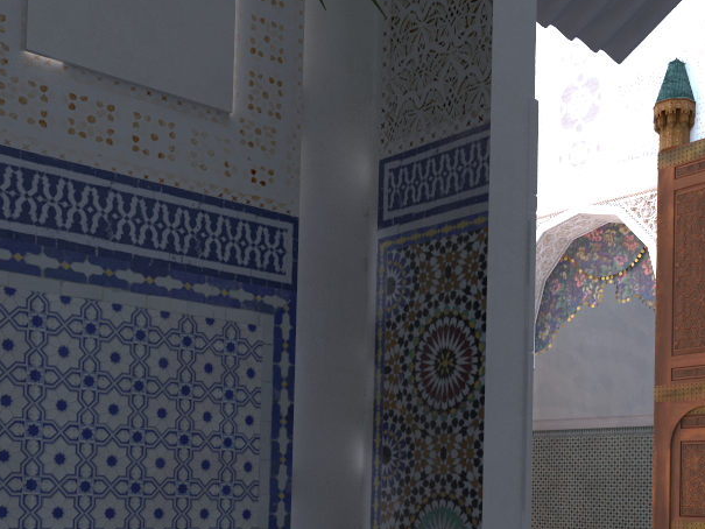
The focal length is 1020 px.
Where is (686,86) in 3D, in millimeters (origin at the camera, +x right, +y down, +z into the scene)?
(1592, -828, 5071)

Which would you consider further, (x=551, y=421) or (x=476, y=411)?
(x=551, y=421)

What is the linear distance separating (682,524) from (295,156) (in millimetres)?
3830

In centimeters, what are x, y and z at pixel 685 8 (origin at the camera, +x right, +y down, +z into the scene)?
(161, -121, 523)

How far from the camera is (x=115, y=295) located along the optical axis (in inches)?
45.7

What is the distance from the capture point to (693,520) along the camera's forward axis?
4.53 metres

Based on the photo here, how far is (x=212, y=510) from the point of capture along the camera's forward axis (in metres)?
1.19

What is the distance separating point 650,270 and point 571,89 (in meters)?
1.07

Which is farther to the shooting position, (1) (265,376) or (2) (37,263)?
(1) (265,376)

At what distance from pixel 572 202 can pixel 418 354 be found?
4.36 metres

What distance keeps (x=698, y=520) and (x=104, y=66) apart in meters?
4.03

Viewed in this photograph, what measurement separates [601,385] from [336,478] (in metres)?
6.94

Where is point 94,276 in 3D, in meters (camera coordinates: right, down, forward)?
(-0.28, 0.01, 1.15)

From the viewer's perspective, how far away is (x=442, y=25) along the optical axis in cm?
140

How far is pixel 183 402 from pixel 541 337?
4.90m

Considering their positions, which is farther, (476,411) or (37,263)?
(476,411)

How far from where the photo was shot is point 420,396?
1.31m

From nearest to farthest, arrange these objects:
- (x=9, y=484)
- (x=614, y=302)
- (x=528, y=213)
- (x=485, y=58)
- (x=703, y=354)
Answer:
(x=9, y=484) → (x=528, y=213) → (x=485, y=58) → (x=703, y=354) → (x=614, y=302)

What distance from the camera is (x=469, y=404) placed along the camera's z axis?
124cm

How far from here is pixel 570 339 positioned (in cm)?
828

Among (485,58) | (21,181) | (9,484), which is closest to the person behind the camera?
(9,484)

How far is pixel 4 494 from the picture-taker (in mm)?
1040

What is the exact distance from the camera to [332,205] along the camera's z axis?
1.40m
